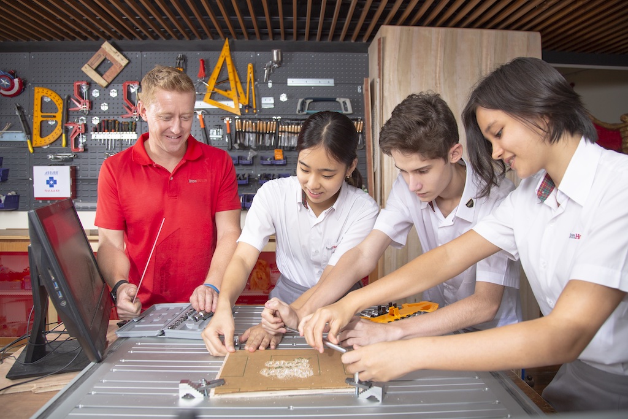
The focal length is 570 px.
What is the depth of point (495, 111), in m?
1.293
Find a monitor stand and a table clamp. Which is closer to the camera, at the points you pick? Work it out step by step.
Monitor stand: pixel (44, 349), depth ≈ 144.1 cm
Table clamp: pixel (197, 388), depth ≈ 115.9 cm
Depths: 115.9 < 144.1
Closer to the camera: table clamp
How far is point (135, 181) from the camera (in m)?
1.972
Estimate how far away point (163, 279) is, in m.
2.060
